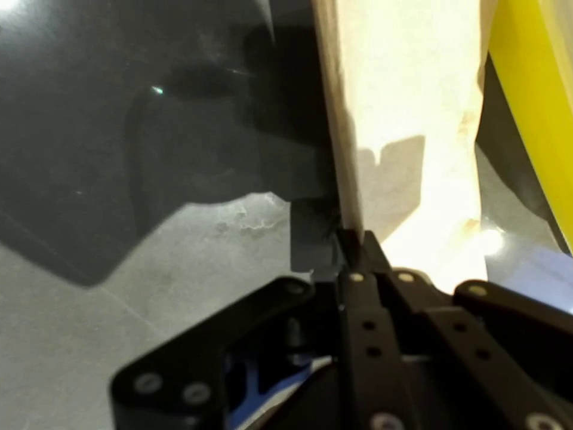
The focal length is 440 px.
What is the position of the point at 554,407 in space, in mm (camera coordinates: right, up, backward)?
(45, -32, -74)

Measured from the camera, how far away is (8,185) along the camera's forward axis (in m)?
0.192

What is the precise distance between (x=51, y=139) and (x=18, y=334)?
0.339 ft

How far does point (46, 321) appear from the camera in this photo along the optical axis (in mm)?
220

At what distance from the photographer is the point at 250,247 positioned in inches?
9.13

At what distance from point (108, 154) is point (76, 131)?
0.053 feet

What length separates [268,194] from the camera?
0.223 meters

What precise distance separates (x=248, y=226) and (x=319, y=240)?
0.041m

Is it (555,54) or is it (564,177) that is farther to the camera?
(564,177)

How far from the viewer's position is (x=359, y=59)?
0.166 meters

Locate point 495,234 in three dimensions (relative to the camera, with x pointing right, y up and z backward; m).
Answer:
(0.126, -0.012, -0.268)

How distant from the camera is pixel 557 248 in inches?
11.19

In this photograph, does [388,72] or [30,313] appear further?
[30,313]

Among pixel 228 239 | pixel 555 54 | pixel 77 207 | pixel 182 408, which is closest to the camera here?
pixel 182 408

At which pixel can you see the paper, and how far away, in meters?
(415, 77), 0.175 meters

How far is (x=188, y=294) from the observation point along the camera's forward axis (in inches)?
9.19

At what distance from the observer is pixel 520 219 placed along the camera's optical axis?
268 mm

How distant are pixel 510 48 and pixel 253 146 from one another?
12.0cm
